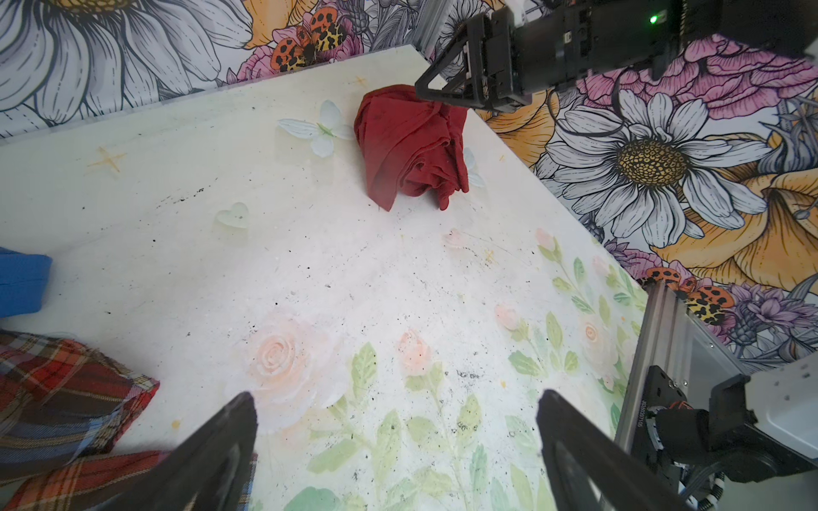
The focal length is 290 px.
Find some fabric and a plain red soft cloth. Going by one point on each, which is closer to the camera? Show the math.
Fabric: pixel (72, 398), depth ≈ 19.7 cm
Plain red soft cloth: pixel (407, 130), depth ≈ 39.4 cm
Compare the depths: 19.7 < 39.4
Closer: fabric
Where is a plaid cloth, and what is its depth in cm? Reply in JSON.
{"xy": [81, 486], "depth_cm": 19.3}
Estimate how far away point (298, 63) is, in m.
0.50
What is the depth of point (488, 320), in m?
0.40
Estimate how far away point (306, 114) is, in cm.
44.0
